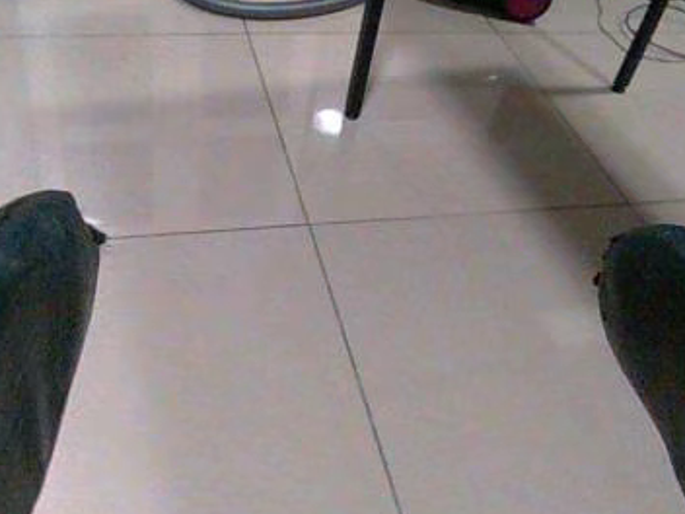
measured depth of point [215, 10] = 1.470 m
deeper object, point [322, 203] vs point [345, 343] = Point [322, 203]
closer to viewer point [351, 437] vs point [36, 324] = Point [36, 324]
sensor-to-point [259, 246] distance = 1.069 m
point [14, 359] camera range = 0.074 m
